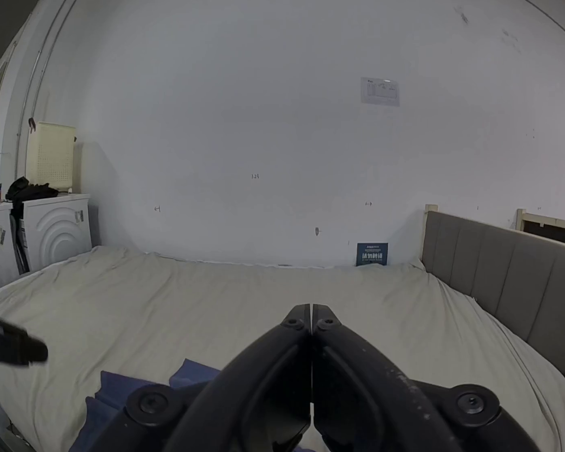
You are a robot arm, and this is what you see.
I'd like the distance from the camera to the point at column 322, row 175. A rough figure will do. Approx. 116 cm.
What's the camera's distance to the point at column 183, row 199? A rough figure will do. Approx. 128 cm.
Give an estimate of the distance between the point at column 383, row 223 and the point at column 397, row 145. A rough figure will do. Approx. 44 cm.
